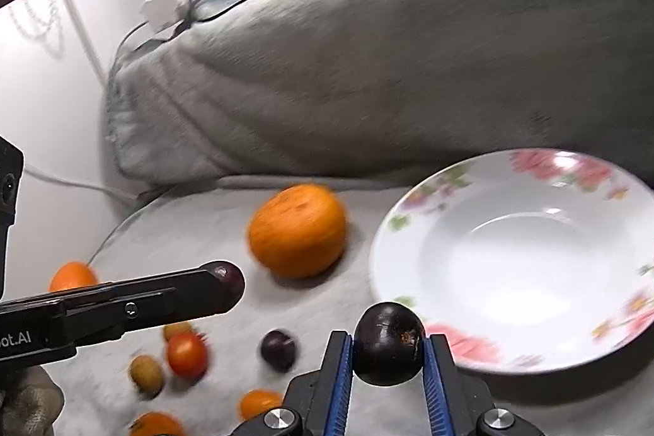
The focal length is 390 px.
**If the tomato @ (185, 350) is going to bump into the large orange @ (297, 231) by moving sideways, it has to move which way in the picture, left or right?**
right

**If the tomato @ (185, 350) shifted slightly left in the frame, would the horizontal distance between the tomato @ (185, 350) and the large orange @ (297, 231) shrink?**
no

